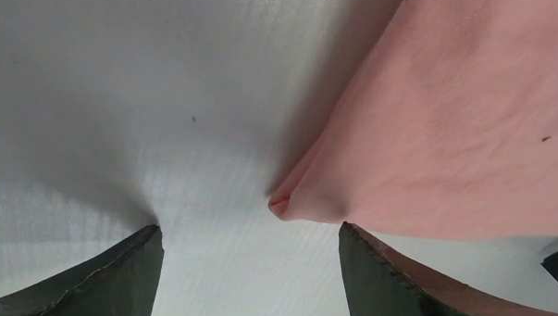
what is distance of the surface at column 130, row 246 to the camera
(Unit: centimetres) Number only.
11.1
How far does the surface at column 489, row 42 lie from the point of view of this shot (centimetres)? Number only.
12.8
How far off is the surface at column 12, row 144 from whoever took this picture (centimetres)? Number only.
10.8
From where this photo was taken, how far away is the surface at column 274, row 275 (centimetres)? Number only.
19.4
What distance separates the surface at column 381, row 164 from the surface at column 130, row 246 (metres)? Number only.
0.094
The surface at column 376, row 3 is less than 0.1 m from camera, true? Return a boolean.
False
